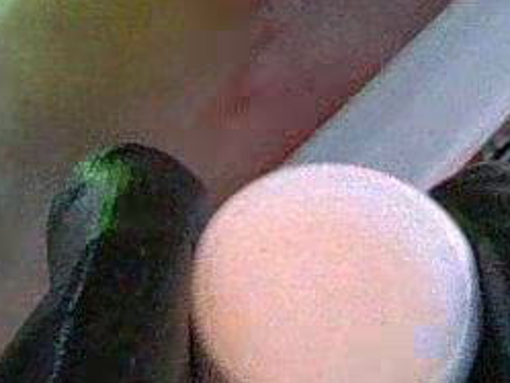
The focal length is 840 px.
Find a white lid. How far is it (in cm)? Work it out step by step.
Location: (334, 295)
Endpoints: (193, 316), (476, 316)
Apparent size = 476 - 193 = 283 px
Physical size ≈ 2.6 cm
Distance from the camera = focal length × physical size / apparent size = 840 × 2.6 / 283 = 7.7 cm
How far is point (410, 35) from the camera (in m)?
0.242
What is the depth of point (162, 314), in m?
0.072
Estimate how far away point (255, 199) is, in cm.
8.4
